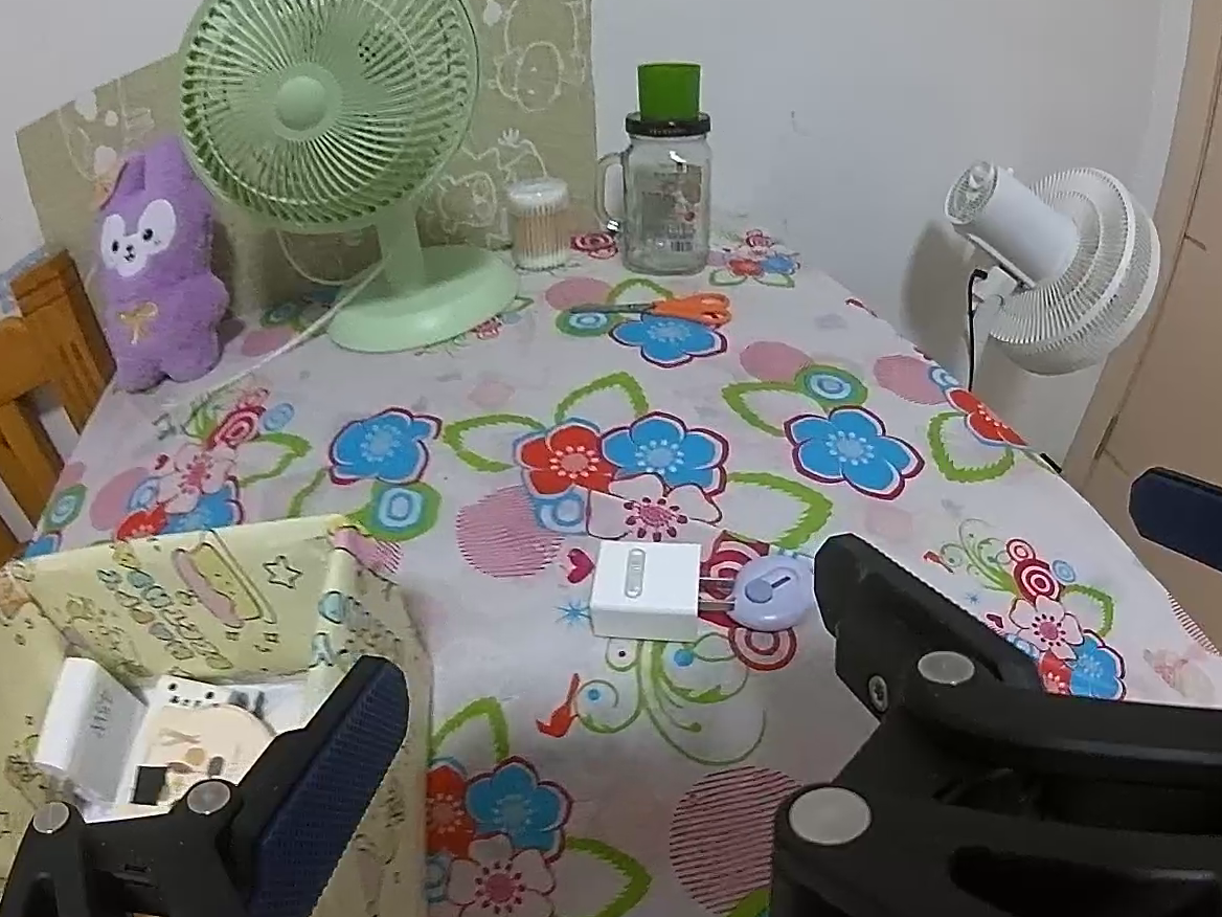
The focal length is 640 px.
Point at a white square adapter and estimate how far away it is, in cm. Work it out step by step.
Location: (643, 593)
Edges: (592, 589), (698, 592)
Apparent span = √((698 − 592)² + (592 − 589)²) = 106 px
Physical span ≈ 4.4 cm
Distance = focal length × physical span ÷ apparent span = 640 × 4.4 ÷ 106 = 26.6 cm
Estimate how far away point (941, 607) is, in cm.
8.4
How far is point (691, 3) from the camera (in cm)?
50.9
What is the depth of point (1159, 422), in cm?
100.2
